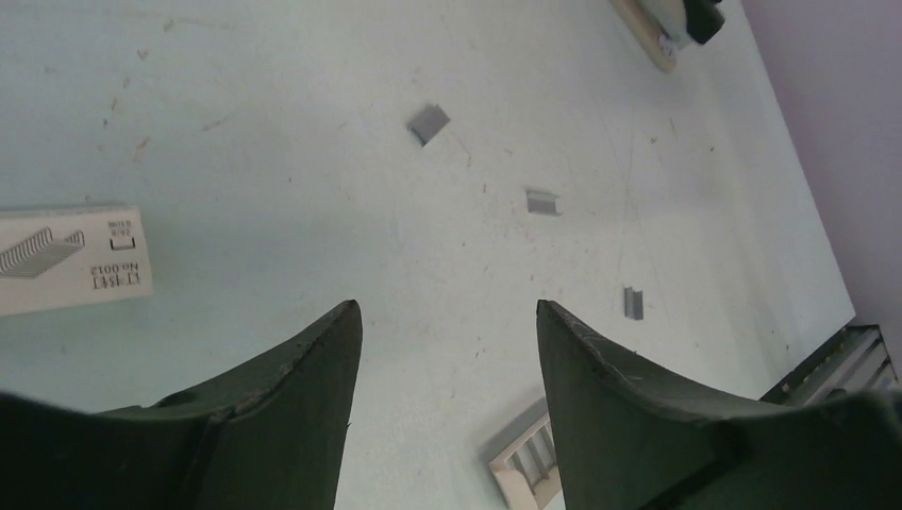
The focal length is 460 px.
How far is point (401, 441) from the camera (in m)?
0.21
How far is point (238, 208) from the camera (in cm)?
19.7
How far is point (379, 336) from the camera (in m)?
0.22
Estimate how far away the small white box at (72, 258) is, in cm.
15.5
